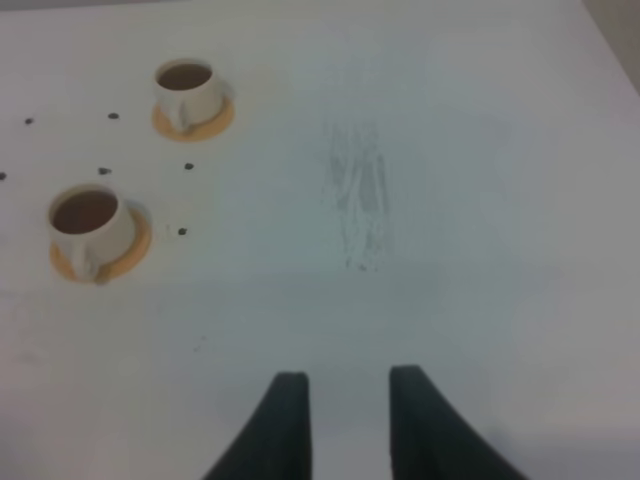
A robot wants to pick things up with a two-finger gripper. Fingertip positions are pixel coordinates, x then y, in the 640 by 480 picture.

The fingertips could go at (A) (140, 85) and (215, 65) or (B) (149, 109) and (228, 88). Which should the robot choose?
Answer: B

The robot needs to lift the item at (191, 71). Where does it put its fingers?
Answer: [[145, 110], [235, 91]]

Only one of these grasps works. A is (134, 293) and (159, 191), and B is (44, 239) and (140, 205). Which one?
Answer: B

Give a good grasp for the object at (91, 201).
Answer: [[42, 260], [148, 215]]

